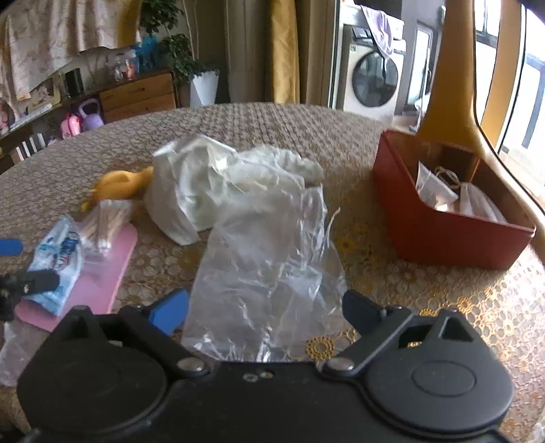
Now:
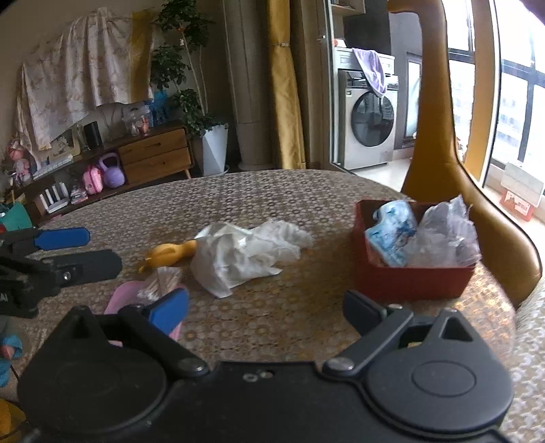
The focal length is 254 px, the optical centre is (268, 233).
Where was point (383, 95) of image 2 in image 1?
[389, 57]
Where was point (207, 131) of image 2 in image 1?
[195, 77]
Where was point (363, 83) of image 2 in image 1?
[369, 43]
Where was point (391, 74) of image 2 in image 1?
[398, 38]
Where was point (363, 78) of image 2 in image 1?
[370, 38]
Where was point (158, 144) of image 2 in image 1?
[142, 89]
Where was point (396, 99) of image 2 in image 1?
[402, 64]
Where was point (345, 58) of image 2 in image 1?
[353, 14]
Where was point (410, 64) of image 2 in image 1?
[419, 32]
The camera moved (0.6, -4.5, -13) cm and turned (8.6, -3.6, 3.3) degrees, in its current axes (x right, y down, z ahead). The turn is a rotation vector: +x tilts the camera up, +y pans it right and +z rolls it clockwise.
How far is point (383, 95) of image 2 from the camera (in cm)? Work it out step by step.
In image 1: (389, 57)
Lens distortion: too large to triangulate
Depth ≈ 163.2 cm
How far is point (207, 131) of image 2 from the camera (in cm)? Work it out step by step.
In image 1: (195, 77)
Lens distortion: too large to triangulate
Depth ≈ 164.5 cm
